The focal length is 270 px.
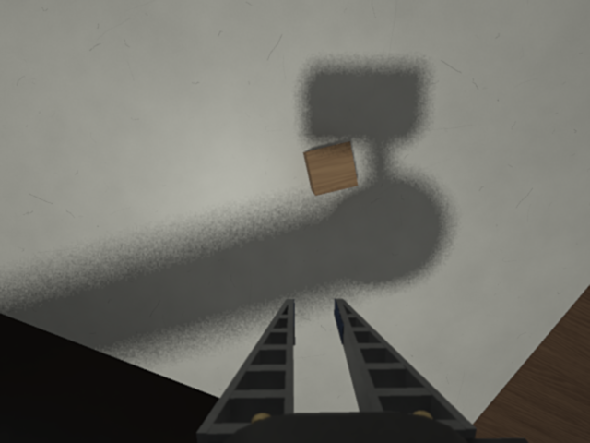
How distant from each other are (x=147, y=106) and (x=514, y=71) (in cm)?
24.1

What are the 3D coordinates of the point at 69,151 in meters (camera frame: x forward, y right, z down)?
(0.178, -0.150, -0.046)

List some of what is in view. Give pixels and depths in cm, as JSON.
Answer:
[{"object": "cube", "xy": [331, 168], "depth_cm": 16.0}]

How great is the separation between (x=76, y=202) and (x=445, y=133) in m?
0.260

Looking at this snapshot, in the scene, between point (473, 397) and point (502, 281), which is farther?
point (473, 397)

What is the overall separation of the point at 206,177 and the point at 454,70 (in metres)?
0.179

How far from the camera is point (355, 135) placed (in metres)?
0.182

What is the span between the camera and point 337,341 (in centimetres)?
22.0

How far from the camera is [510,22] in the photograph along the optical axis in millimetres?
169

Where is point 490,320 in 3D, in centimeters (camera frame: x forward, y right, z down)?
(22.1, 16.1, 8.2)

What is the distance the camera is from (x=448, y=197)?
19.4cm

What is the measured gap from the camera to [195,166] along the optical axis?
183mm

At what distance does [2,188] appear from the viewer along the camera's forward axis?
0.183m

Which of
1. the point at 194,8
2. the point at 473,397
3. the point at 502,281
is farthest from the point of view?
the point at 473,397

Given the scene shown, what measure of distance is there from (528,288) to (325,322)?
0.541ft

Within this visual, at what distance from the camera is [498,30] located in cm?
17.0

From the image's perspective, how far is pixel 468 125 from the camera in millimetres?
183

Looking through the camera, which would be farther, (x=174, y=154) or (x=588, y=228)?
(x=588, y=228)
